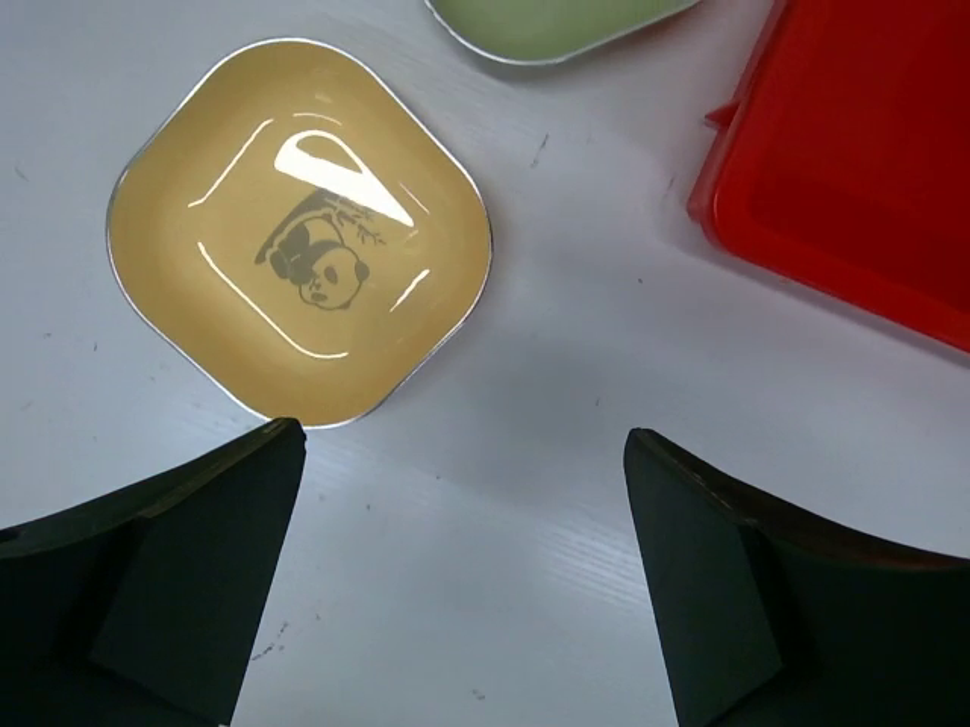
width of the yellow dish @ (297, 235):
5.6 inches
the yellow dish @ (297, 235) camera range:
11.0 inches
the red plastic bin @ (834, 182) observed depth:
11.1 inches
the yellow dish @ (297, 235) ↔ the red plastic bin @ (834, 182) distance:
10.1 inches
